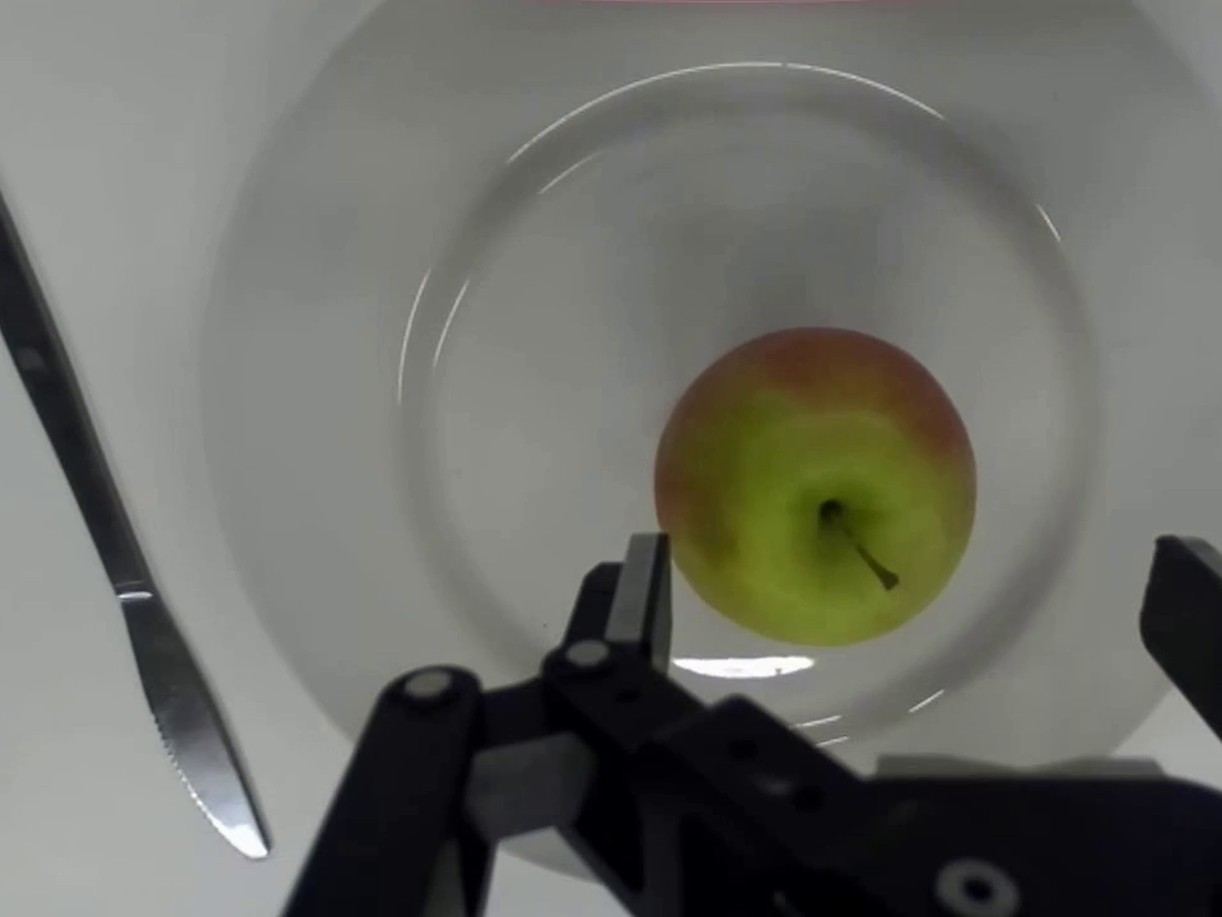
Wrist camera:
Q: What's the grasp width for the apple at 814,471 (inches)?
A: 2.5 in
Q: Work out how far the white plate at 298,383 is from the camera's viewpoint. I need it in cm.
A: 20.4 cm
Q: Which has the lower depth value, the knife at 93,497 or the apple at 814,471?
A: the apple
